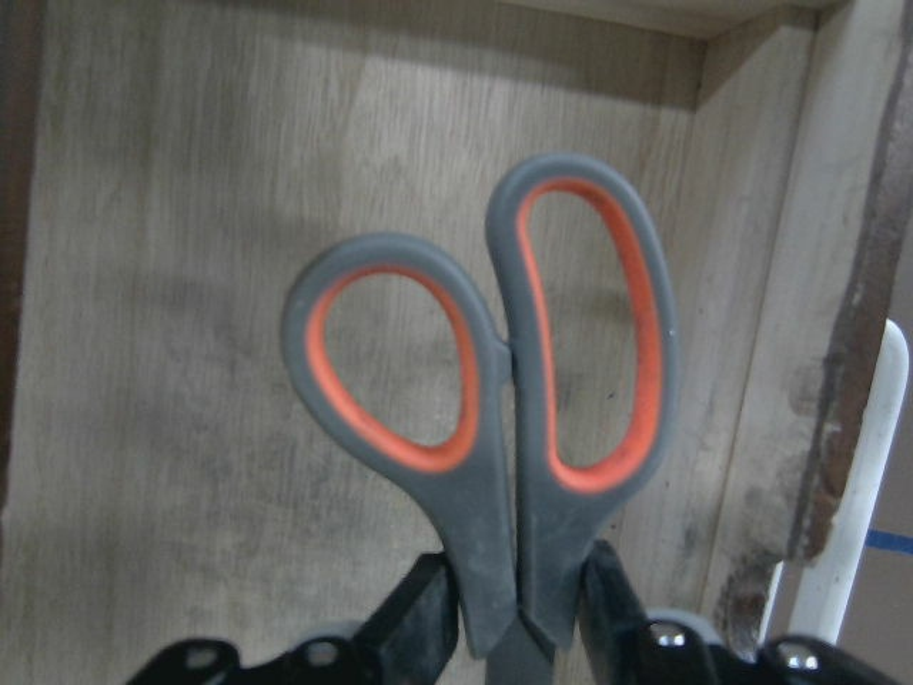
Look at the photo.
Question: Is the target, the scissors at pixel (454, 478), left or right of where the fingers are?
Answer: left

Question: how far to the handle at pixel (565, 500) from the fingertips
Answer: ~38 mm

